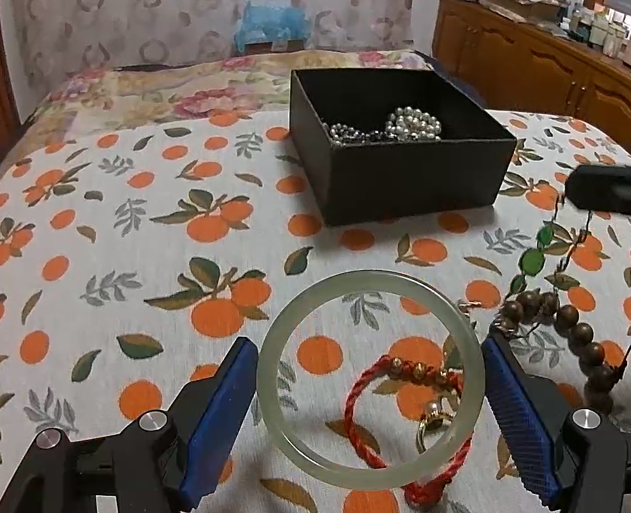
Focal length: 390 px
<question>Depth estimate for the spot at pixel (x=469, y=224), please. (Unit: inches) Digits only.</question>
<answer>9.8</answer>
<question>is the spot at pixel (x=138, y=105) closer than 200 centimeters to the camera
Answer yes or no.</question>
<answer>yes</answer>
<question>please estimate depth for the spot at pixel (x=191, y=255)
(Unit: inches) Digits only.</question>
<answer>8.7</answer>
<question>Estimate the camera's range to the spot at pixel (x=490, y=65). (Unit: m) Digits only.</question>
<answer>1.646</answer>
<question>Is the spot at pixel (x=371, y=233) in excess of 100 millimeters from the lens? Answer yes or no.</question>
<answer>yes</answer>
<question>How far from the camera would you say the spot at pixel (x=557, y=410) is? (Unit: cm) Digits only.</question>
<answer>7.2</answer>
